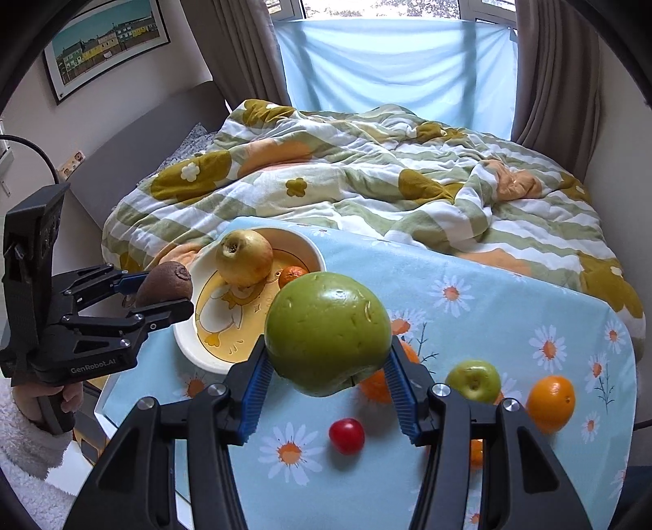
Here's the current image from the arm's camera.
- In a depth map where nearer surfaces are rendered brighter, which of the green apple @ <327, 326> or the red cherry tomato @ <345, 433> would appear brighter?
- the green apple
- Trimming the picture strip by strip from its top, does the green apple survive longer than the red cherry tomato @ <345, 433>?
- no
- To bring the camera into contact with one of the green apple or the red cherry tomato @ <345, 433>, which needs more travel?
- the red cherry tomato
